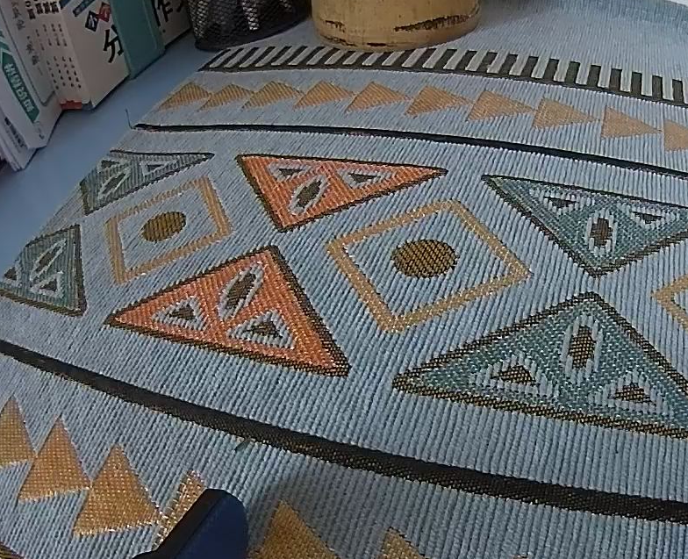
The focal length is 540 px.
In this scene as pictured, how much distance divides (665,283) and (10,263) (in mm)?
230

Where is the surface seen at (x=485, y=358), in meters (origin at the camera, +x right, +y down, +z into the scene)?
(0.032, 0.018, 0.121)

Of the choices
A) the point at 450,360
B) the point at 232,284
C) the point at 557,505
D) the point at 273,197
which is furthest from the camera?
the point at 273,197

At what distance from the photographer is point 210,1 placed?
27.6 cm

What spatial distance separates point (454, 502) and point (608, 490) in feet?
0.105

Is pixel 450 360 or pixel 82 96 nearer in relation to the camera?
pixel 450 360

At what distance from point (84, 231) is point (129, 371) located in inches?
3.06

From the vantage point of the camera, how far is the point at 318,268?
15.1 cm

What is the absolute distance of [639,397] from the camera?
105 millimetres

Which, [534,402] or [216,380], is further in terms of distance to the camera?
[216,380]

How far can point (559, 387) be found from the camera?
0.366ft

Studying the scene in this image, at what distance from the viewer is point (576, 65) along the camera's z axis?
21.4 cm

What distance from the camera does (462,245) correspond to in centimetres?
14.7

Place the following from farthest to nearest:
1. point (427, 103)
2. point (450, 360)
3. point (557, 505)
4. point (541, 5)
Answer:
point (541, 5) → point (427, 103) → point (450, 360) → point (557, 505)

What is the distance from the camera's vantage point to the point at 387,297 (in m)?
0.139

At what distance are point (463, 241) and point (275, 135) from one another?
0.095m

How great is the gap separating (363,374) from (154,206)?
4.35 inches

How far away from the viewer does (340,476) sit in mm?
108

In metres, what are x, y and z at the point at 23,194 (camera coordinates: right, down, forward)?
(-0.156, -0.044, 0.226)

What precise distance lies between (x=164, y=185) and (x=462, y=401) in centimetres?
14.0

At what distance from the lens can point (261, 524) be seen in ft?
0.341

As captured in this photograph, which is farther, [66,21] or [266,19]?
[266,19]

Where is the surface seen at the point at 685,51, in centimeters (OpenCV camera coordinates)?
(16.4, -12.4, 21.9)
